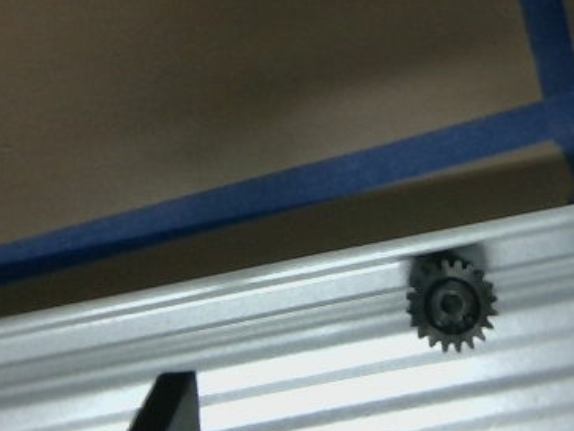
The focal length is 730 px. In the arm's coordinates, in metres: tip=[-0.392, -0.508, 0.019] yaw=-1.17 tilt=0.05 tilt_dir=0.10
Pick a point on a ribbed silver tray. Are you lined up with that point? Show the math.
Ribbed silver tray: pixel (328, 390)
Where the gripper would land: (408, 344)
Offset right in the image ≈ -0.020 m
Offset up in the image ≈ -0.012 m
Image right, in the arm's axes = (cos(yaw), sin(yaw)) = (cos(-1.17), sin(-1.17)) = (0.390, -0.921)
Image up, in the arm's axes = (-sin(yaw), cos(yaw)) = (0.921, 0.390)
Move = offset right · image right + offset up · image up = -0.020 · (0.390, -0.921) + (-0.012) · (0.921, 0.390) = (-0.019, 0.014) m
New position = tip + move = (-0.392, -0.508) + (-0.019, 0.014) = (-0.411, -0.494) m
Length of the move = √((-0.019)² + 0.014²) = 0.024 m
Lined up (within 0.02 m)? 0.024 ≥ 0.02, so no
